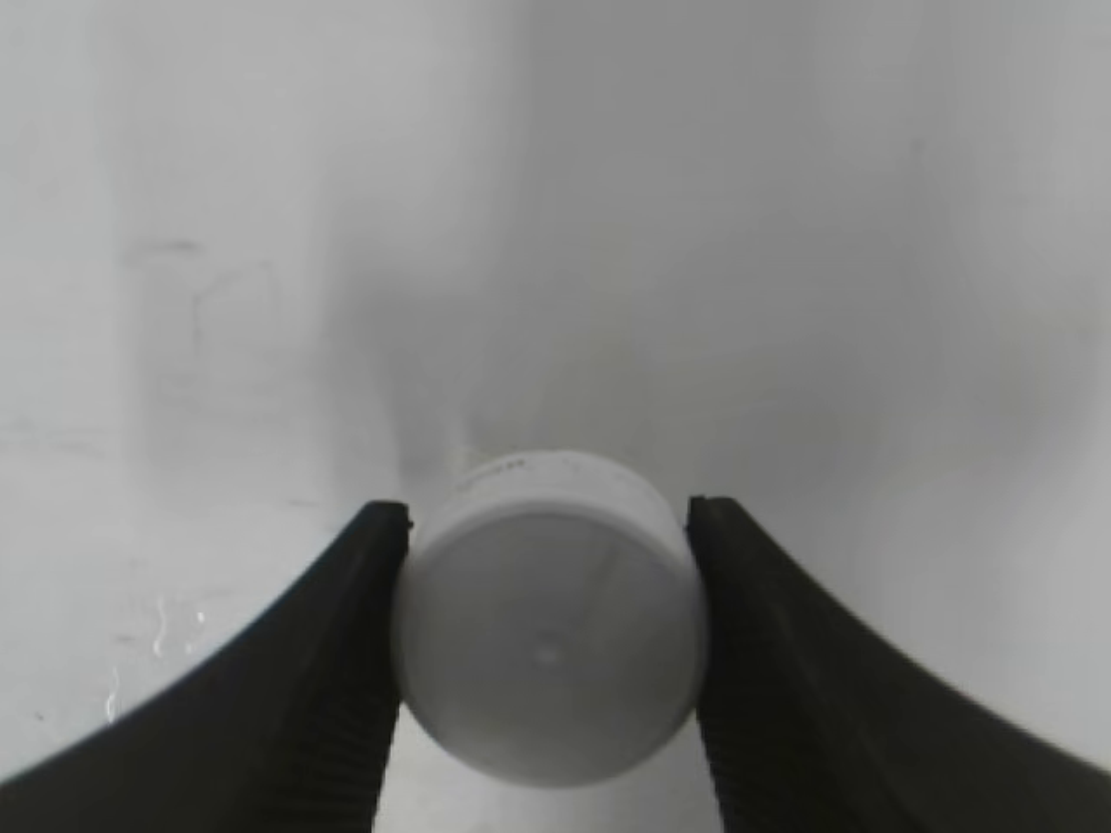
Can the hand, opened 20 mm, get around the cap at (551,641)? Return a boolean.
false
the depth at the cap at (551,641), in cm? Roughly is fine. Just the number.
10
